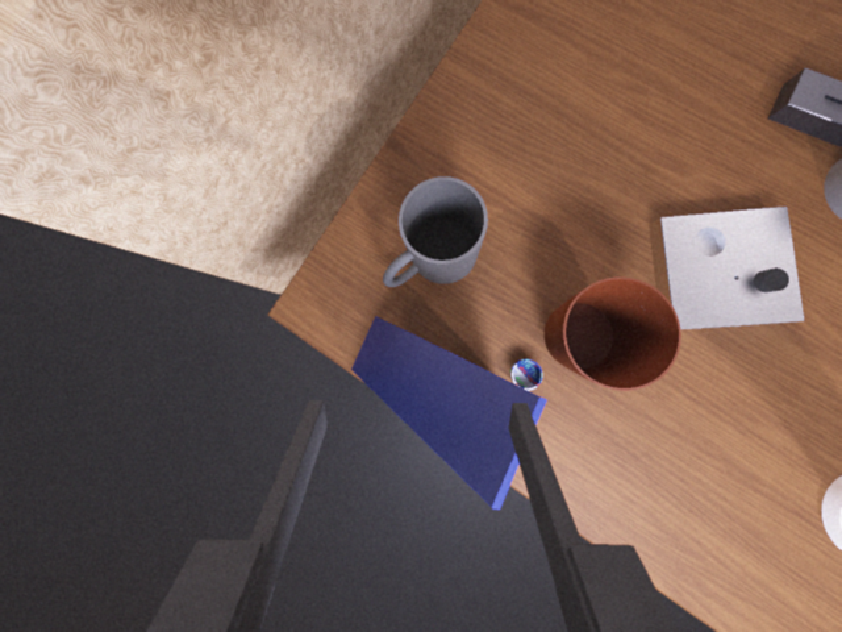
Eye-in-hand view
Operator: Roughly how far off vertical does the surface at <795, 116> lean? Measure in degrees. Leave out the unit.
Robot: 0
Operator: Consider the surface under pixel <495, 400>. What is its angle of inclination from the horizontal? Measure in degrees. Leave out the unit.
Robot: 53
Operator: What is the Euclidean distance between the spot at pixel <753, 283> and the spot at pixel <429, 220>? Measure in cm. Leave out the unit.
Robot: 33.6
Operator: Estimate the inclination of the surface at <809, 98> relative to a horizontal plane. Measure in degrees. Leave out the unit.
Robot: 0
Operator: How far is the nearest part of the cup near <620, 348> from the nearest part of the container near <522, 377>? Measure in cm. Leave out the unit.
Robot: 1.8
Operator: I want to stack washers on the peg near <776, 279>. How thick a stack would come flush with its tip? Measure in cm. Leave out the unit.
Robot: 1.3
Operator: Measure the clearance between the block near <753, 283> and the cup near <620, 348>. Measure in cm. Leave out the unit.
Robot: 4.7
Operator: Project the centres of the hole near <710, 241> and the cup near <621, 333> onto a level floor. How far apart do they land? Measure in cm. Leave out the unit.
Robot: 15.8
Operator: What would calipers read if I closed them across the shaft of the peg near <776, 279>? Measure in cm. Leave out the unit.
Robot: 2.3
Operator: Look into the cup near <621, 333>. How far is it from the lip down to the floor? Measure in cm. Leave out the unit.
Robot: 9.6
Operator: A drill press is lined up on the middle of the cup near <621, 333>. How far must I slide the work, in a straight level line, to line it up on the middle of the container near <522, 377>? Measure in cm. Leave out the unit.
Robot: 7.3
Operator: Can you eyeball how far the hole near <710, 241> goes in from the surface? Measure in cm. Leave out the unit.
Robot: 1.2
